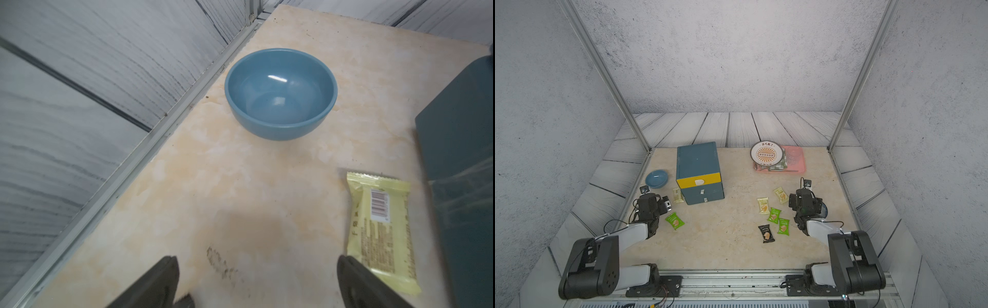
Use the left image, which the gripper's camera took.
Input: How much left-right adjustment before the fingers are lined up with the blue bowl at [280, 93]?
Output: 0.038m to the right.
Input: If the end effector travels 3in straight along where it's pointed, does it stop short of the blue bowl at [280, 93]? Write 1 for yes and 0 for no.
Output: 1
